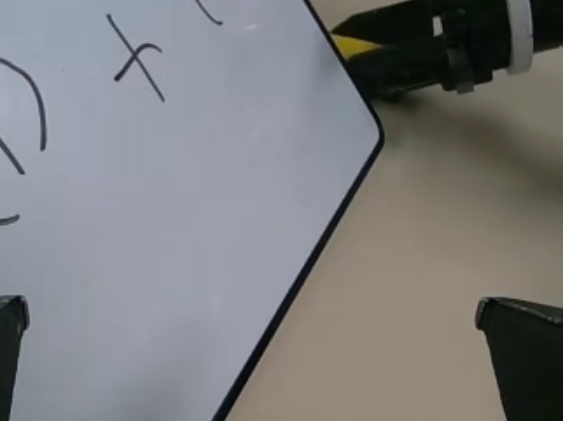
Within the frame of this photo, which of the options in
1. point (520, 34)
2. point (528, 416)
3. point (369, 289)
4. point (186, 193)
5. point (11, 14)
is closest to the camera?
point (528, 416)

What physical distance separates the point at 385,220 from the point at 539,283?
0.075 m

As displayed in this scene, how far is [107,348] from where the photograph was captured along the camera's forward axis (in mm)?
205

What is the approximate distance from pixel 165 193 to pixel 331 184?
104 mm

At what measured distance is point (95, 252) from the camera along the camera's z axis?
213 mm

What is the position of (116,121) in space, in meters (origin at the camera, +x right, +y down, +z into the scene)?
(-0.057, -0.031, 0.237)

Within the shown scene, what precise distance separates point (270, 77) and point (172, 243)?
108mm

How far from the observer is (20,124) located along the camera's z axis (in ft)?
0.675

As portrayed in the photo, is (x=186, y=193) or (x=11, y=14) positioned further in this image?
(x=186, y=193)

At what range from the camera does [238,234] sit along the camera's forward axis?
268 mm

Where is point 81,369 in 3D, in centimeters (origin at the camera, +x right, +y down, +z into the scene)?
(-5.8, 4.7, 19.6)

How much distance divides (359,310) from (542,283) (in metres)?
0.097

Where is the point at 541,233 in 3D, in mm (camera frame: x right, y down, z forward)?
(127, 12, 359)

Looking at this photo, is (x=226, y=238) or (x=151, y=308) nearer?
(x=151, y=308)

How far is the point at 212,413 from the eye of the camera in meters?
0.229

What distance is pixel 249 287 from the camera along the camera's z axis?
26.3 cm

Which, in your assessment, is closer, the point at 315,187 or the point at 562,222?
the point at 315,187

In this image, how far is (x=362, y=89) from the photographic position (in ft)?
1.334

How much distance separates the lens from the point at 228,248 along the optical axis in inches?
10.26

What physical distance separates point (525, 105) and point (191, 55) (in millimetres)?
249

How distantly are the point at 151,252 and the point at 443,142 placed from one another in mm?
218

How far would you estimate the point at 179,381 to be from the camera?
22.3cm

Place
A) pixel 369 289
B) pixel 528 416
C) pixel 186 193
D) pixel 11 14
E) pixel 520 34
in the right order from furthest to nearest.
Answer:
1. pixel 520 34
2. pixel 369 289
3. pixel 186 193
4. pixel 11 14
5. pixel 528 416
